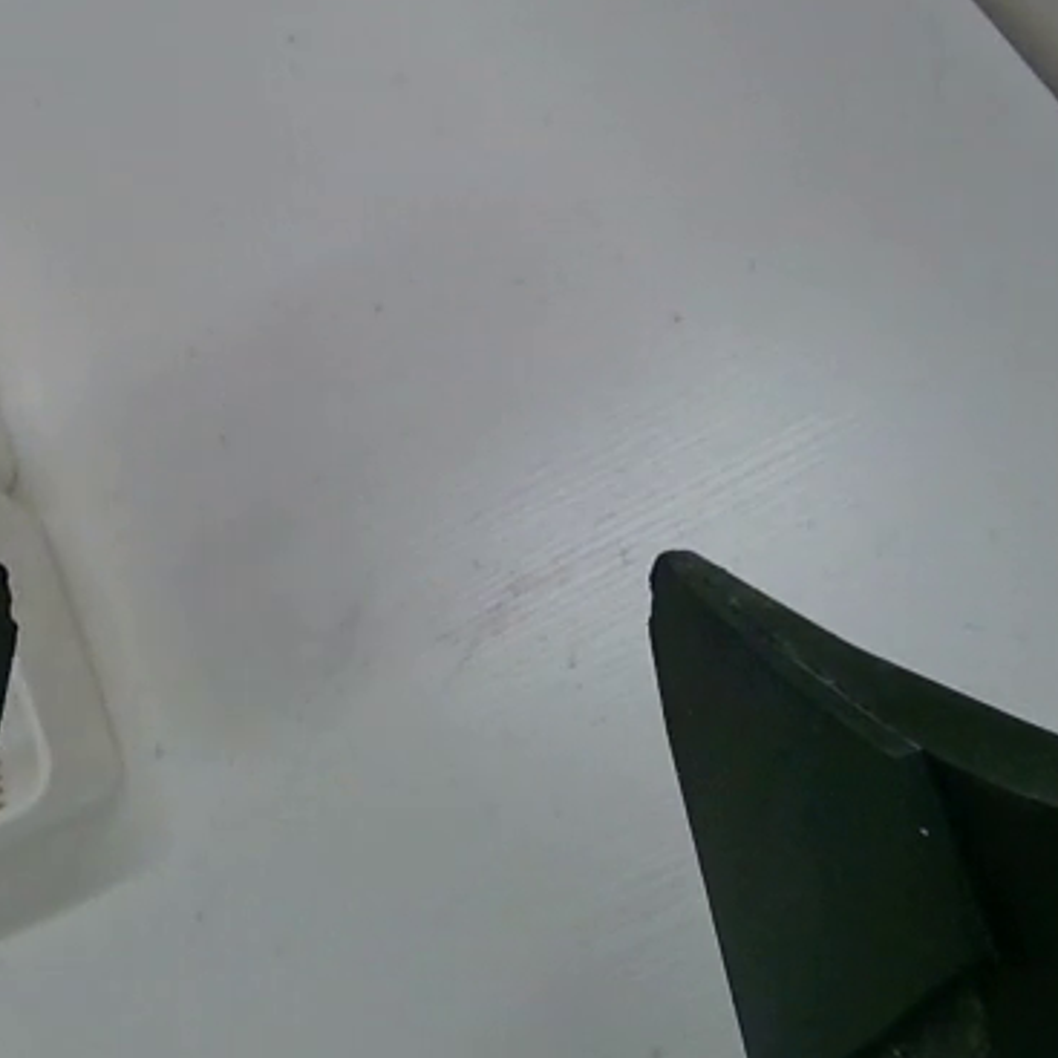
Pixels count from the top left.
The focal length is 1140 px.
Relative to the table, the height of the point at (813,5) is 0 centimeters.
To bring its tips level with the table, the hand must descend 29 centimeters.
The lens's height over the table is 43 centimeters.
